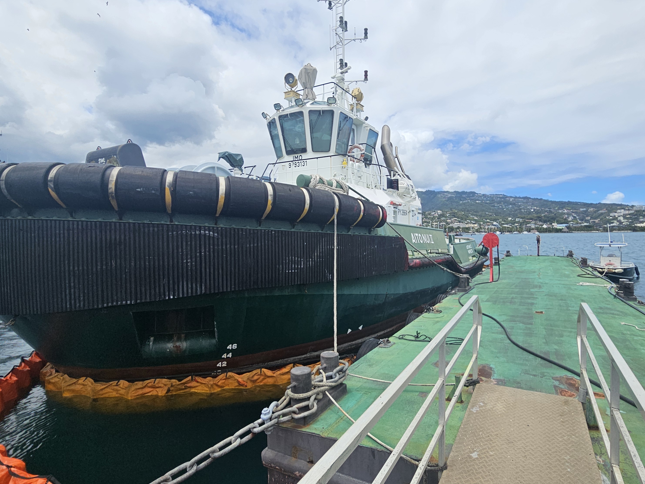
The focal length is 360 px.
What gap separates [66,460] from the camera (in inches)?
198

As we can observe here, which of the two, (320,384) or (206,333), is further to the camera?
(206,333)

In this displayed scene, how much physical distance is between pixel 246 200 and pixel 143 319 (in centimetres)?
220

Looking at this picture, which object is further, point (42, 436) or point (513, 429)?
point (42, 436)

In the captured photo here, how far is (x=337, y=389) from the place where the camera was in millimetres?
3165

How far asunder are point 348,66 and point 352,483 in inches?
469

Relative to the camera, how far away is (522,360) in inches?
152

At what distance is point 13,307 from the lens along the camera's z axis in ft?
15.9

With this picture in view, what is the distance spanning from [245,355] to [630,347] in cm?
542

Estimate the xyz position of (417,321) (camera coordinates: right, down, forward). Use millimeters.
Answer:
(1571, 1297, 5805)

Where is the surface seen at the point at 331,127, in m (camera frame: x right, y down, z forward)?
(0.27, -3.00, 9.51)

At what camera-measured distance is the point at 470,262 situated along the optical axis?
14.9 m

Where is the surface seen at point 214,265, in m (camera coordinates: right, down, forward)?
(-1.43, 0.32, 5.12)

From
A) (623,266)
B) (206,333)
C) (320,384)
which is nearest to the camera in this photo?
(320,384)

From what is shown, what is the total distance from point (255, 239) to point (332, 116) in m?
5.28

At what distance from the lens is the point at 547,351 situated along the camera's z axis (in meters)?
4.07

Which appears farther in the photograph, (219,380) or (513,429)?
(219,380)

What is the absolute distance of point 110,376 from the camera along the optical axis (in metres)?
5.81

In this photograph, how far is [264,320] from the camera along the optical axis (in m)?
5.81

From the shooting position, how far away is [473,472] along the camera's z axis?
200cm

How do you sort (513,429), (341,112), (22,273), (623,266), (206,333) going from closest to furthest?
(513,429)
(22,273)
(206,333)
(341,112)
(623,266)

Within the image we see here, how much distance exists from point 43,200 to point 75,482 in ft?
10.9

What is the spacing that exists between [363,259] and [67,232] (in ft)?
14.6
